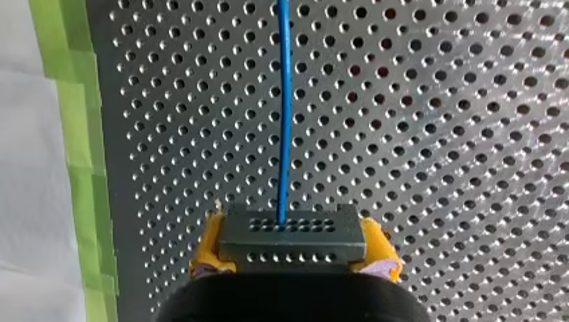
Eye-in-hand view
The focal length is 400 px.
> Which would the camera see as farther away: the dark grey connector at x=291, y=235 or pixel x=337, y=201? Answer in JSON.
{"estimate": "pixel x=337, y=201"}
